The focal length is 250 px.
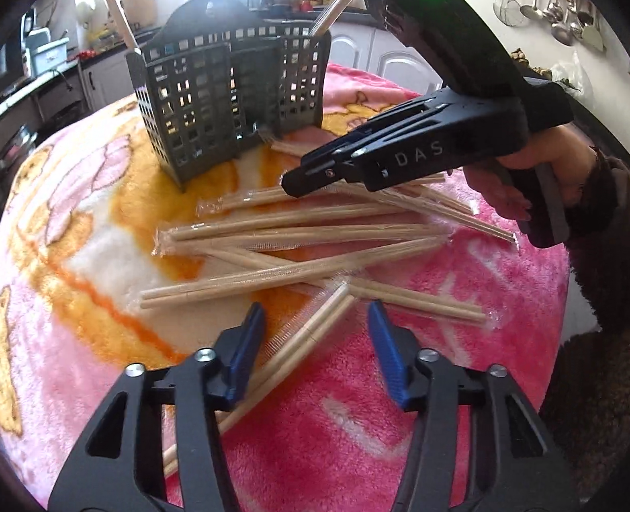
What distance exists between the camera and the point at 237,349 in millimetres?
82

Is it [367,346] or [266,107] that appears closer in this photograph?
[367,346]

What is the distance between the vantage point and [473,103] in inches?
2.89

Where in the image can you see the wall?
(536, 41)

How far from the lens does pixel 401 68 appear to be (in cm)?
58.8

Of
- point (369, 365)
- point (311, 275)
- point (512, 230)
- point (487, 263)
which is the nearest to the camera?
point (369, 365)

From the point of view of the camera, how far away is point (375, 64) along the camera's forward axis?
0.669 m

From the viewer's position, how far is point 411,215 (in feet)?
0.582

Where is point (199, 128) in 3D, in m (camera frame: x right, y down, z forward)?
(-0.088, -0.096, 0.156)

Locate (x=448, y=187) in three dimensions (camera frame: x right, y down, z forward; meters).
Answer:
(0.130, -0.066, 0.210)

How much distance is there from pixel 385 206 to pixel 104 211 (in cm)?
23.8

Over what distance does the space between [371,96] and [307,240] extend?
0.310 metres

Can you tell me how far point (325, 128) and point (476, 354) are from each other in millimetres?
257

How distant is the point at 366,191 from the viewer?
0.579ft

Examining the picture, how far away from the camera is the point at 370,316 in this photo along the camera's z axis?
0.385 ft

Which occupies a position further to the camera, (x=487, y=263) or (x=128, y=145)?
(x=128, y=145)

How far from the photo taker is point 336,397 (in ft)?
0.344

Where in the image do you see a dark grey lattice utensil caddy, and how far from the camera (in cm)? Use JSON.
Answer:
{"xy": [229, 101], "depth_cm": 15.7}

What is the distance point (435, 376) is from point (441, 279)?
0.098 meters
